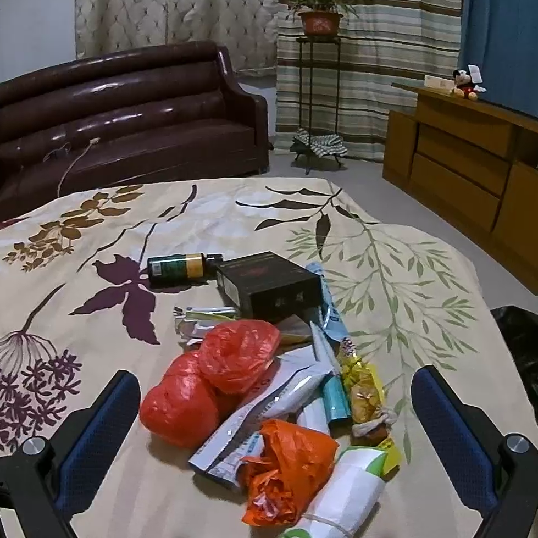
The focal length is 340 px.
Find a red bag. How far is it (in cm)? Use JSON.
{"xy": [237, 351], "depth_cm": 18.9}
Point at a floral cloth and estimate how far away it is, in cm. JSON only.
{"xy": [9, 333], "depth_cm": 24.0}
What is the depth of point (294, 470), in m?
0.139
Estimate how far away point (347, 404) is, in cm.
18.6
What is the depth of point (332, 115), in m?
2.252
